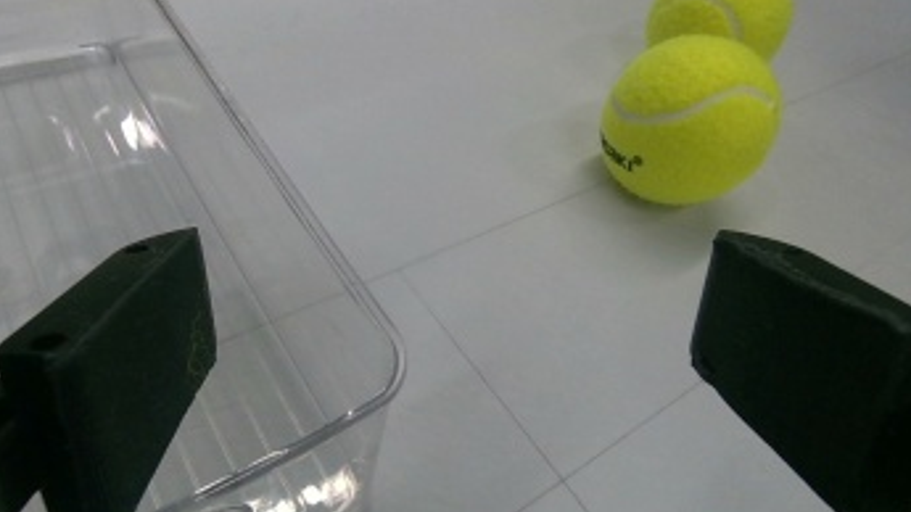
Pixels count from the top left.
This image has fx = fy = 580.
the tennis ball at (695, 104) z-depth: 20.5cm
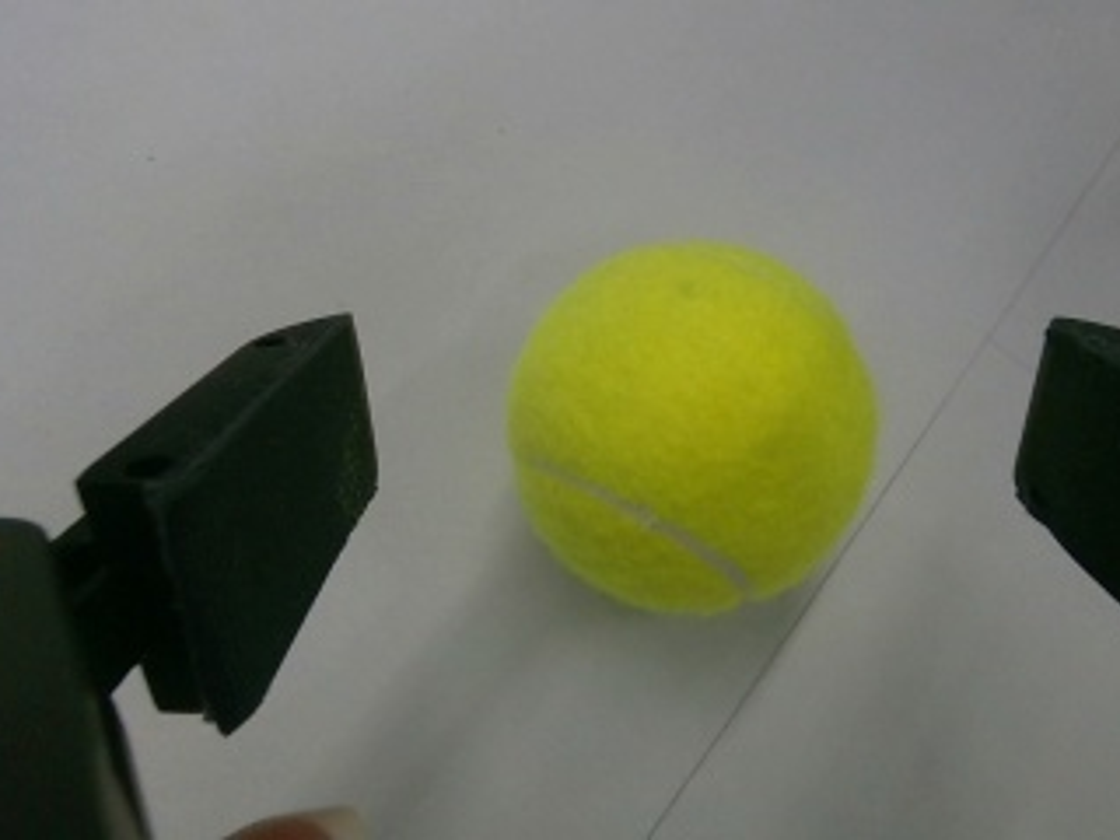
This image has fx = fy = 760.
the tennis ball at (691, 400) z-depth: 11.1cm
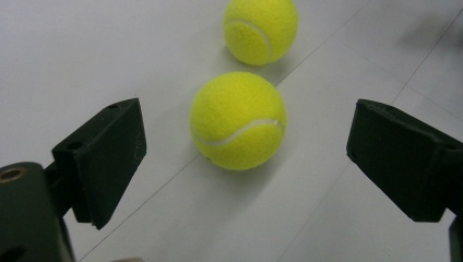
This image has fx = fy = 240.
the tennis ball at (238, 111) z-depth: 13.4cm
